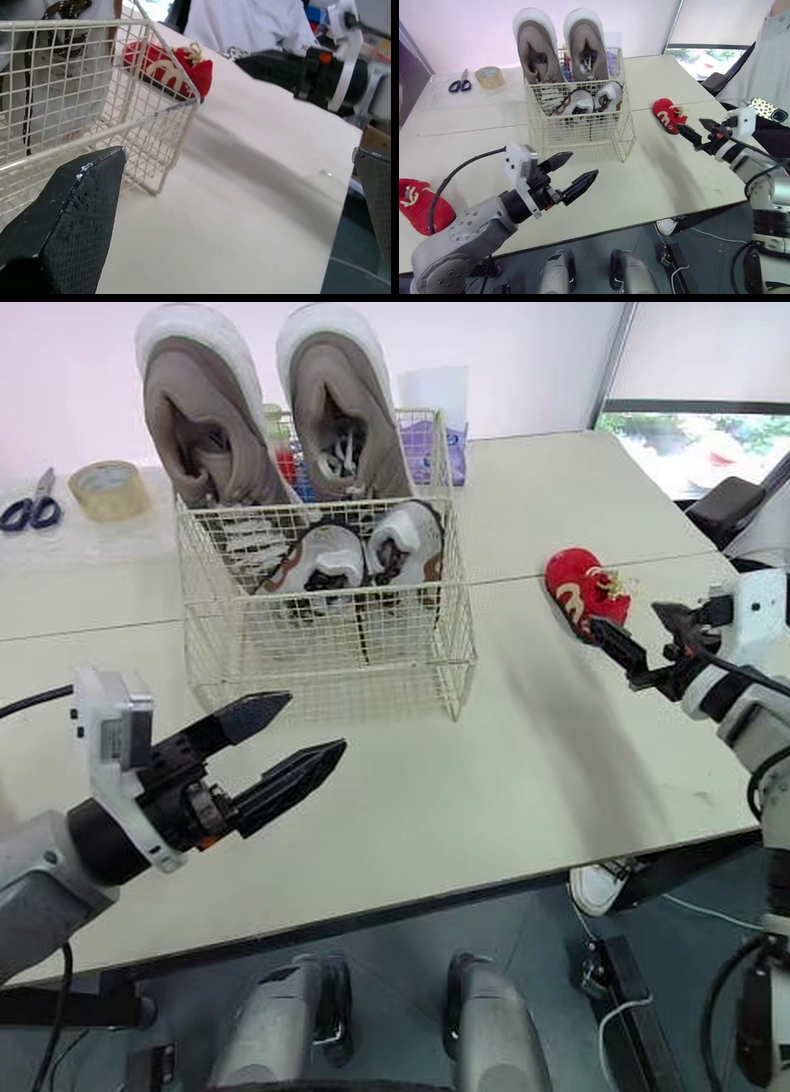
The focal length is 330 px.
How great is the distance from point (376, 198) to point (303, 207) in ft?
1.014

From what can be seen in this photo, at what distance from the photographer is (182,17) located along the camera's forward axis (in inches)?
47.49

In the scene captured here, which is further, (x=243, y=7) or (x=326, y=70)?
(x=243, y=7)

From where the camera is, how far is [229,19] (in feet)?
3.299

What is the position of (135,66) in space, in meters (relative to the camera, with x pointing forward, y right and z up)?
(0.296, -0.053, 0.073)

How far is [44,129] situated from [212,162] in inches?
7.79

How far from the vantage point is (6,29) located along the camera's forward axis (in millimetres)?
175

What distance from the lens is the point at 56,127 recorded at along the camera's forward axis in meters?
0.252

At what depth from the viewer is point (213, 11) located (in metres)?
1.008

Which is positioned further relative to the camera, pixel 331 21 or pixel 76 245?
pixel 331 21

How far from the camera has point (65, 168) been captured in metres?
0.079

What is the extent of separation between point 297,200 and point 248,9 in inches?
31.57

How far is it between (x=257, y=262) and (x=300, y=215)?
0.099 meters

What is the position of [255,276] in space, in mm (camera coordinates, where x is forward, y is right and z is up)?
(281, 50, -109)

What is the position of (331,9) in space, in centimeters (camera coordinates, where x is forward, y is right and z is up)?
(33.2, 14.2, 14.4)

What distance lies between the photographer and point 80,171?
7.5cm

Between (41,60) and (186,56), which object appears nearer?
(41,60)

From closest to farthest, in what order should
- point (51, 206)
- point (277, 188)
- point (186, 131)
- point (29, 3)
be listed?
point (51, 206), point (29, 3), point (186, 131), point (277, 188)

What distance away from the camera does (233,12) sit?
1.012 m

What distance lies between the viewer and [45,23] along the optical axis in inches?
7.44

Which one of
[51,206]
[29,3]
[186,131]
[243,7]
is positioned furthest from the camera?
[243,7]

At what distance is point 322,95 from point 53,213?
0.339m
